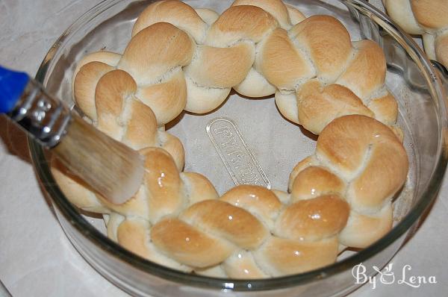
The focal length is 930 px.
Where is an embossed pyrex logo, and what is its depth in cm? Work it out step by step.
Location: (236, 153)
Endpoints: (213, 119), (268, 188)
Span in the image = √((268 - 213)² + (188 - 119)²) = 88 px
Actual span ≈ 6.2 cm
Depth = focal length × actual span / span in the image = 930 × 6.2 / 88 = 65.5 cm
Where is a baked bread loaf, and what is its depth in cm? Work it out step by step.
Location: (257, 210)
Endpoints: (108, 234), (404, 180)
Span in the image = √((404 - 108)² + (234 - 180)²) = 301 px
Actual span ≈ 18.4 cm
Depth = focal length × actual span / span in the image = 930 × 18.4 / 301 = 56.9 cm
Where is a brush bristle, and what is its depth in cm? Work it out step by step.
Location: (101, 161)
Endpoints: (66, 134), (137, 189)
Span in the image = √((137 - 66)² + (189 - 134)²) = 90 px
Actual span ≈ 5.2 cm
Depth = focal length × actual span / span in the image = 930 × 5.2 / 90 = 53.7 cm
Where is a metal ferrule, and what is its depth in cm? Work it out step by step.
Location: (41, 115)
Endpoints: (23, 92), (60, 138)
Span in the image = √((60 - 23)² + (138 - 92)²) = 59 px
Actual span ≈ 3.1 cm
Depth = focal length × actual span / span in the image = 930 × 3.1 / 59 = 48.9 cm
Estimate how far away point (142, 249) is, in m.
0.558
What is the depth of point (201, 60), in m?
0.631
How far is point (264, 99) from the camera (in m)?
0.686
